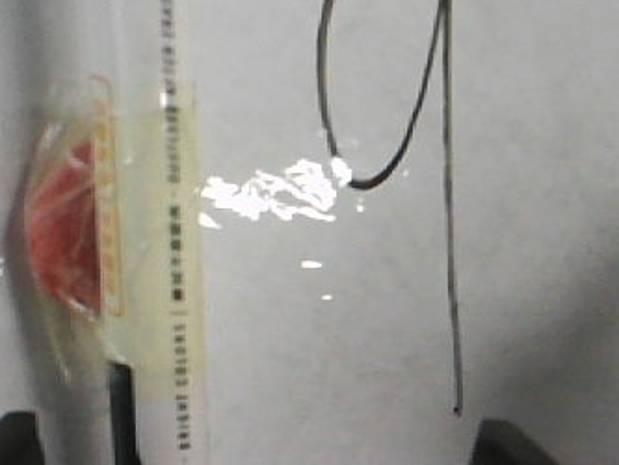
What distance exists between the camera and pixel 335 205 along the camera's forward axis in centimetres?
20.0

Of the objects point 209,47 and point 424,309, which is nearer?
point 209,47

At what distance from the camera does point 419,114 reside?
211 millimetres

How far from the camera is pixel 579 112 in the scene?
24.7 cm

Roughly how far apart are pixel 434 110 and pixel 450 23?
21mm

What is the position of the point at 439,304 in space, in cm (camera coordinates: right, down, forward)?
(3.1, 1.7, 22.3)

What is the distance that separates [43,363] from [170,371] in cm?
3.4

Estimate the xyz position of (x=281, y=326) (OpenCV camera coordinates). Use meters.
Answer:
(-0.006, 0.020, 0.194)

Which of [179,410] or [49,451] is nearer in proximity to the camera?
[179,410]

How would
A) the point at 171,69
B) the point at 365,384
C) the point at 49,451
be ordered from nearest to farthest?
1. the point at 171,69
2. the point at 49,451
3. the point at 365,384

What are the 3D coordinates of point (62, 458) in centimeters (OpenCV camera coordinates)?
(-4.5, 4.1, 16.7)

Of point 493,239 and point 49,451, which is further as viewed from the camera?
point 493,239

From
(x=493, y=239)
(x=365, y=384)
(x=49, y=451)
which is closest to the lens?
(x=49, y=451)

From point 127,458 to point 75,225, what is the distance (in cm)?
3.7

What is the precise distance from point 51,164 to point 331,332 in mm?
81

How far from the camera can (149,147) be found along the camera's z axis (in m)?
0.132

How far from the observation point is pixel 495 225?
0.232 meters

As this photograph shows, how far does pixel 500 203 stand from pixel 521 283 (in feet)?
0.076

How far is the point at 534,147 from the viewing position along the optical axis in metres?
0.238

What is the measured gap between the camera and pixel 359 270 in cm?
20.6

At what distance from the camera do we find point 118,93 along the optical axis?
130 millimetres

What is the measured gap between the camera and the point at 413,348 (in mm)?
219

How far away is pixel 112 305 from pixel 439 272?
10.4 centimetres
